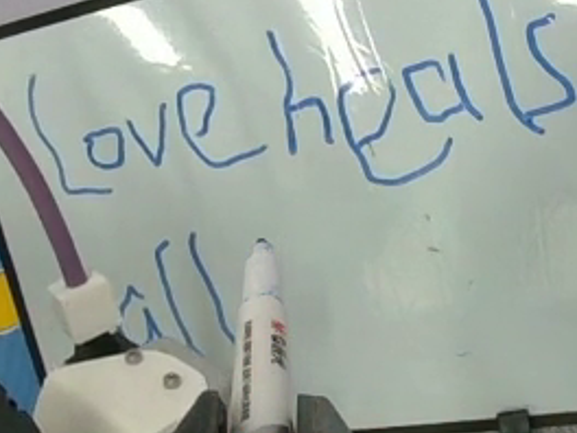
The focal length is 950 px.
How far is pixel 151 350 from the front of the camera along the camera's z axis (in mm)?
304

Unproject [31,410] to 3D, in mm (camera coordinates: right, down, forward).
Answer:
(-144, 108, 517)

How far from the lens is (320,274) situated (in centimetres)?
40.4

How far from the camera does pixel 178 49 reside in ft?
1.313

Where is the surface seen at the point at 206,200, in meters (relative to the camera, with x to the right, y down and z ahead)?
(-0.036, -0.006, 0.413)

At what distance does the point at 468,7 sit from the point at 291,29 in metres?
0.070

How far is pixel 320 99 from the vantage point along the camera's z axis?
1.268ft

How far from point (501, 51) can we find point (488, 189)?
53 millimetres

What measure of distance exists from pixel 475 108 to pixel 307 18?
0.075 meters

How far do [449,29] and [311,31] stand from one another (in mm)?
54

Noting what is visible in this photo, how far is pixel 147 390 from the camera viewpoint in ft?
0.949

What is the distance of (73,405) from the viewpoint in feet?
0.947

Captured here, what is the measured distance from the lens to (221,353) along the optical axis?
428 mm

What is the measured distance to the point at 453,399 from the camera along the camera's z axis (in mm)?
399

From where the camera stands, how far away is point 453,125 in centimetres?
37.3

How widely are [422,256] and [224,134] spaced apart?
3.86 inches

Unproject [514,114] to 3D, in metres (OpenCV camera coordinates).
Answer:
(0.086, -0.038, 0.364)
